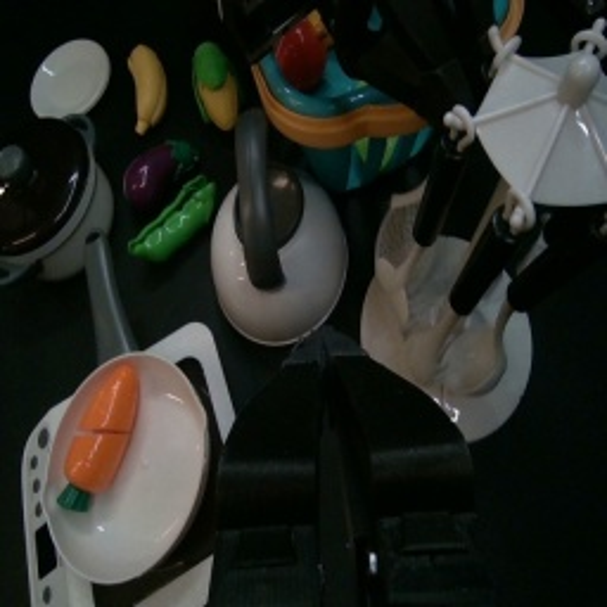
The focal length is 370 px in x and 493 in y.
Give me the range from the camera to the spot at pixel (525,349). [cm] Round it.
Approx. 30 centimeters

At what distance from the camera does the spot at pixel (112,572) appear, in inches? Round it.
Approx. 10 inches

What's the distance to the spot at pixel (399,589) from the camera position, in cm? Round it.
Approx. 7 centimeters

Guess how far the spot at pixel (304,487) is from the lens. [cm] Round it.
Approx. 7 centimeters

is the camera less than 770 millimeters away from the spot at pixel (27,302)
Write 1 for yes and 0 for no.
1

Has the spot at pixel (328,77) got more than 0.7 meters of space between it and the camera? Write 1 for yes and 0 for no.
0

